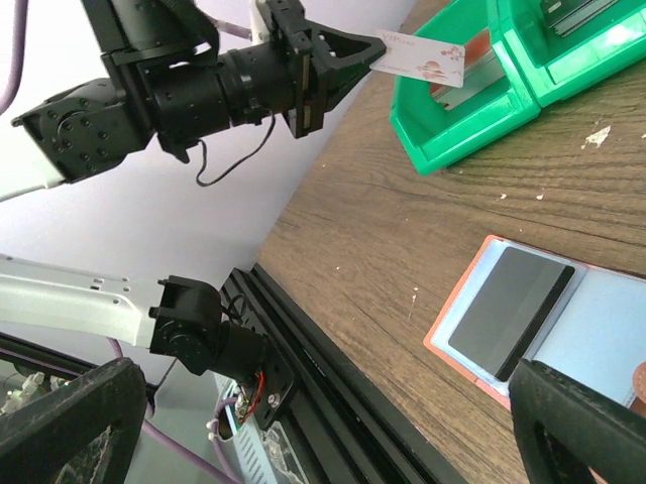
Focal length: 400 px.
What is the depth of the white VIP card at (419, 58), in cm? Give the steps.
Physical span ≈ 7.2 cm
Opposite edges: (387, 52), (463, 67)
Apparent span = √((463 − 387)² + (67 − 52)²) = 77 px
Distance from the camera = focal length × physical span ÷ apparent span = 400 × 7.2 ÷ 77 = 37.4 cm
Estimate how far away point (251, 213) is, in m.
0.769
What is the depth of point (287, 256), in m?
0.614
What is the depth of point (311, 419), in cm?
37.9
